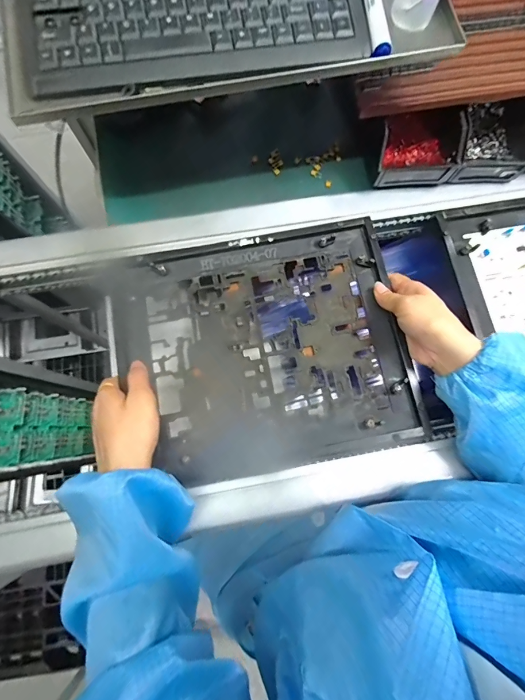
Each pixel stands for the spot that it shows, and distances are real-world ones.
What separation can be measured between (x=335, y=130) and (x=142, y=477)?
516 millimetres

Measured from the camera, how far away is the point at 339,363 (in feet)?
1.30

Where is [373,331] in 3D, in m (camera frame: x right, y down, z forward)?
(0.131, -0.022, 0.401)

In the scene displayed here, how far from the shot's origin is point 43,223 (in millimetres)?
779

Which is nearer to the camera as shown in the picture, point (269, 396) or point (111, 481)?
point (111, 481)

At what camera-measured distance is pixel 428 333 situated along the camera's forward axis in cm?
33.4

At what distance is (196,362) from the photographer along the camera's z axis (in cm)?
39.9

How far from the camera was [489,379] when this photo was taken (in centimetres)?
31.3

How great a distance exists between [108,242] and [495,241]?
1.666ft

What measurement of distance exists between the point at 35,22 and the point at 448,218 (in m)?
0.48

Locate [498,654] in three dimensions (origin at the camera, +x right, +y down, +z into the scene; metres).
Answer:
(0.118, 0.152, 0.169)

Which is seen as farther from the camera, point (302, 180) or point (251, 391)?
point (302, 180)

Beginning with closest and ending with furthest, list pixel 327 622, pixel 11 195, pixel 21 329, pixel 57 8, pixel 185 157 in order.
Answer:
pixel 327 622 → pixel 57 8 → pixel 185 157 → pixel 11 195 → pixel 21 329

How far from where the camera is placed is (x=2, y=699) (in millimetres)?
1079

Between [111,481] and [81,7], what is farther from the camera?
[81,7]

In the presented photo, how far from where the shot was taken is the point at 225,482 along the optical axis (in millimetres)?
374

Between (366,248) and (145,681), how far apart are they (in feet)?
1.51

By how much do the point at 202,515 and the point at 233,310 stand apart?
0.23 meters

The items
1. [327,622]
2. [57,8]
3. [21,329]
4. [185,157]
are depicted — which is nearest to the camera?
[327,622]

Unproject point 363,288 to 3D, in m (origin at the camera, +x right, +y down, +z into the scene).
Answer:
(0.124, -0.075, 0.414)

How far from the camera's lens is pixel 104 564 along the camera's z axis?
26.1cm

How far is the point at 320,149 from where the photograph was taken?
512 mm

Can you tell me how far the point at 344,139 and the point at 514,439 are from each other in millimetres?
442
